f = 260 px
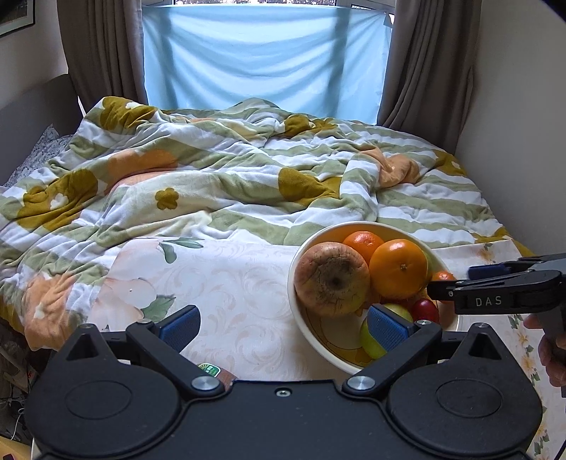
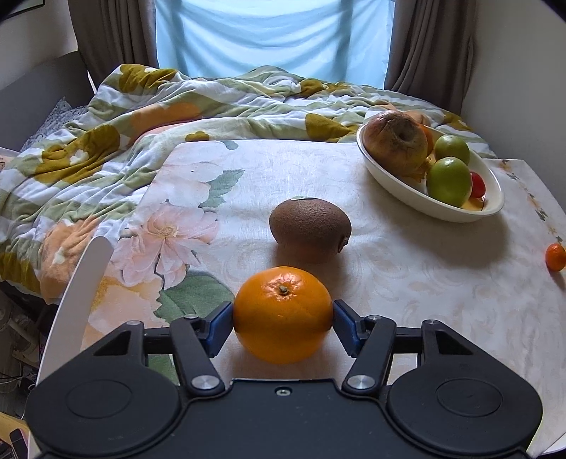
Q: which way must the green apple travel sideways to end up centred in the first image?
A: Left.
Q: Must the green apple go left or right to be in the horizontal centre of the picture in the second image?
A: Left.
